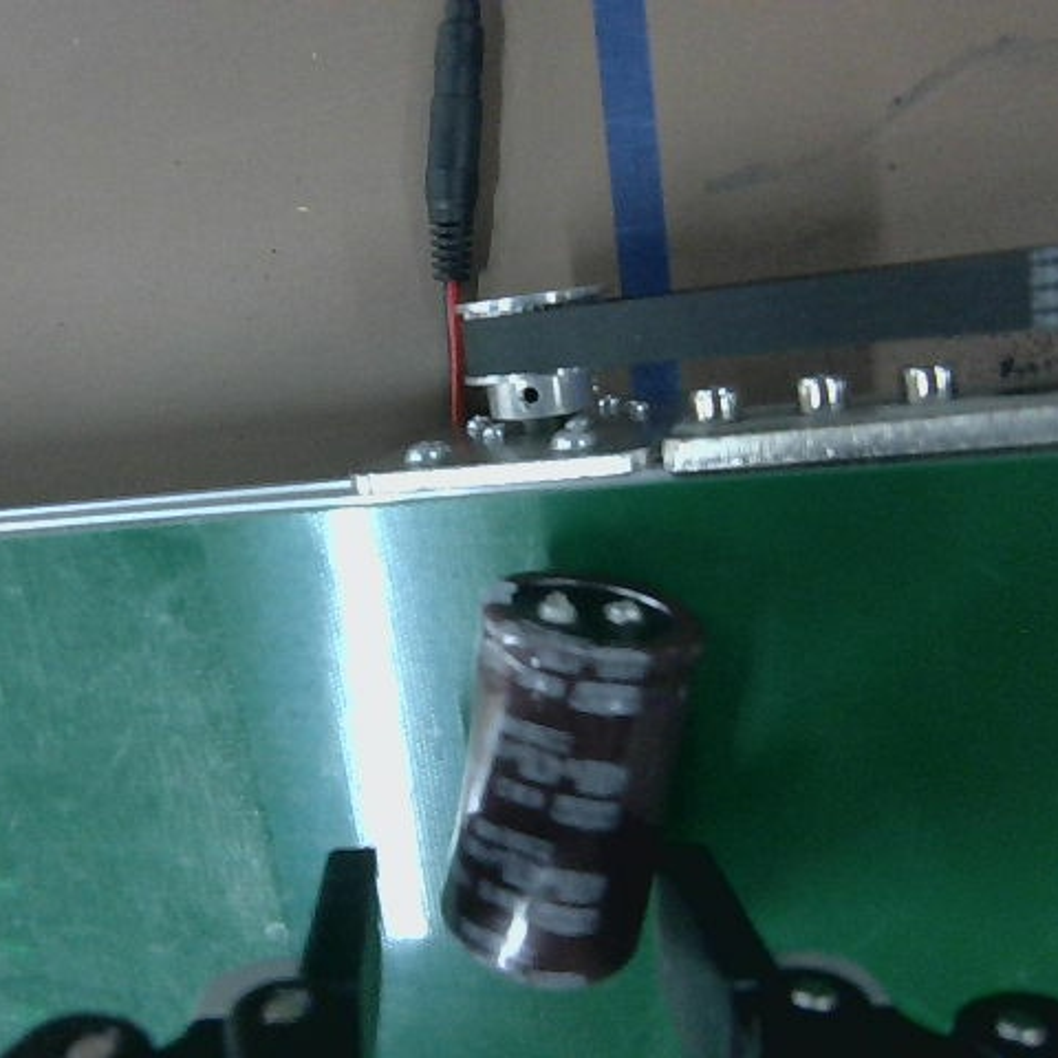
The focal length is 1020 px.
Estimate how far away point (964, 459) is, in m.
0.133
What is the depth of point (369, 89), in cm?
21.6
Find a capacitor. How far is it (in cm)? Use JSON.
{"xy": [583, 660], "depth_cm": 13.6}
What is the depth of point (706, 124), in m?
0.197
